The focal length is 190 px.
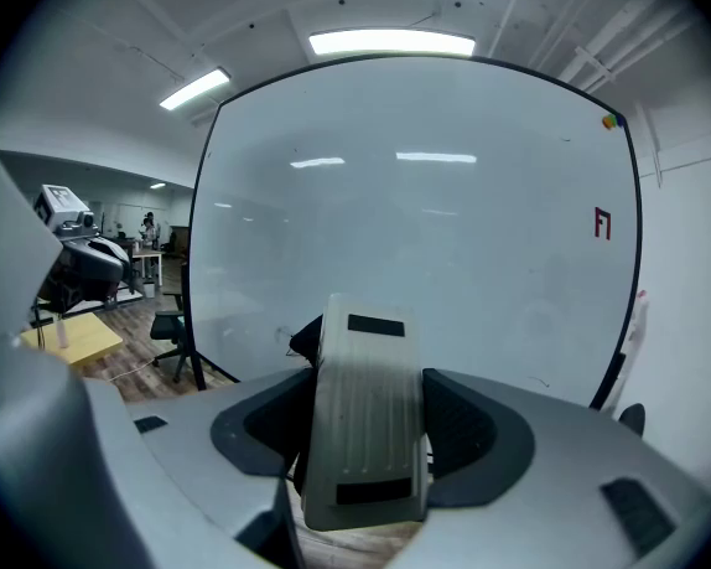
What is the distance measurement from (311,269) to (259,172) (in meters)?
0.280

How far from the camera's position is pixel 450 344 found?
300 millimetres

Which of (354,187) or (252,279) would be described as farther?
(252,279)

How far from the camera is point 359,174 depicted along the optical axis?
31.5 centimetres

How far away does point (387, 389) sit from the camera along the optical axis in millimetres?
87

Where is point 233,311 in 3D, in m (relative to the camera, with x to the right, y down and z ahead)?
(-0.329, 0.075, 0.458)

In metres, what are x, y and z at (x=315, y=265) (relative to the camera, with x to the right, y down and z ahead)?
(-0.079, -0.036, 0.362)

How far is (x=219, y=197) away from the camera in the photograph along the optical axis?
439 mm

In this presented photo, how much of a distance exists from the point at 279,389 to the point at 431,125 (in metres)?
0.420

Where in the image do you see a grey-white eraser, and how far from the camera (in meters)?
(363, 408), 0.080 meters

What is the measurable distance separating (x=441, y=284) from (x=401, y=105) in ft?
1.157

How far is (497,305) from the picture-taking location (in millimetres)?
269

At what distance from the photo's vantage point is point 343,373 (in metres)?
0.089

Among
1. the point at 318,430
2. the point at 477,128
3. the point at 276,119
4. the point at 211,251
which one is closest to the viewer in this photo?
the point at 318,430

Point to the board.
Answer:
(436, 241)

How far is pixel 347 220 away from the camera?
33.2 cm

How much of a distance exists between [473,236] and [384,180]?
181 mm

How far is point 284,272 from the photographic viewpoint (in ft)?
1.270
